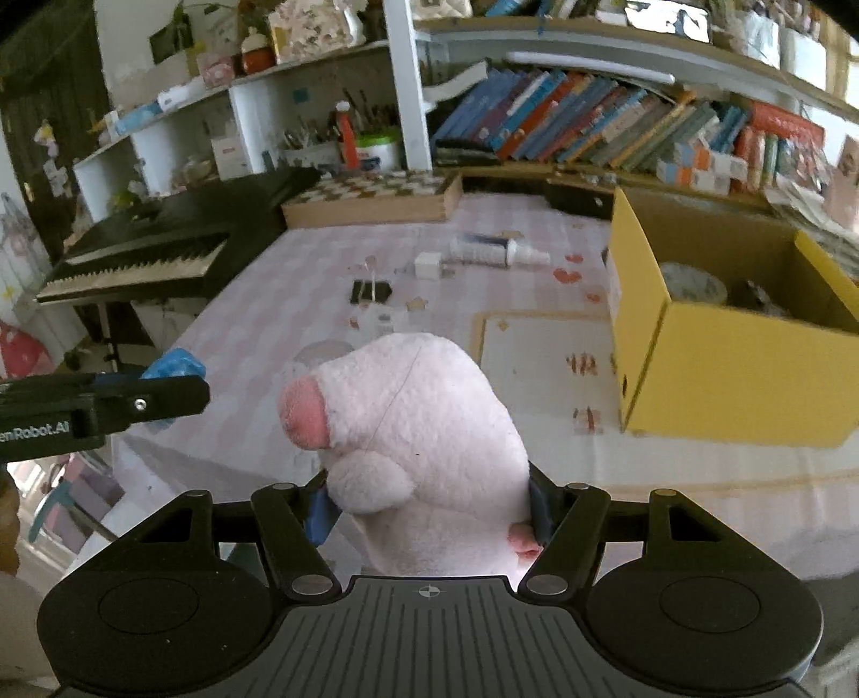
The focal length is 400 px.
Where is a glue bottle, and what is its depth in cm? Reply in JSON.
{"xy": [487, 251], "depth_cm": 44.9}
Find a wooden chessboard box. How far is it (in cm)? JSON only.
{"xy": [389, 197], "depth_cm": 56.6}
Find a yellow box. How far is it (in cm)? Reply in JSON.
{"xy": [699, 371], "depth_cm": 21.6}
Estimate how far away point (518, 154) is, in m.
0.676
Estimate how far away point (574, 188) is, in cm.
53.8
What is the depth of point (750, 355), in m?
0.194
